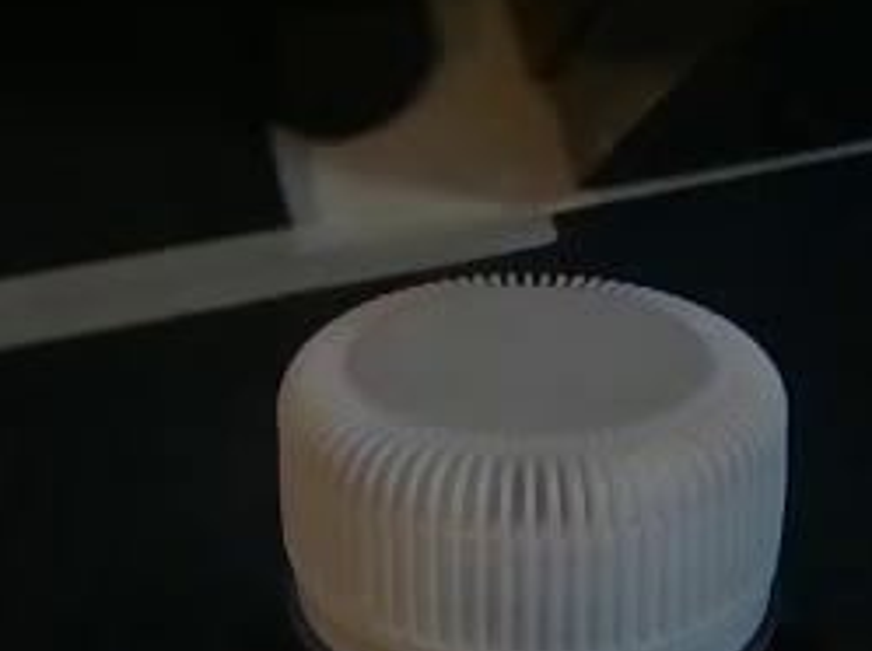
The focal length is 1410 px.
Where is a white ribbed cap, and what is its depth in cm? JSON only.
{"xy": [534, 474], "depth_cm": 6.8}
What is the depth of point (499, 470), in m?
0.07
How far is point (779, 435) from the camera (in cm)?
7.5
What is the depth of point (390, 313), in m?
0.09
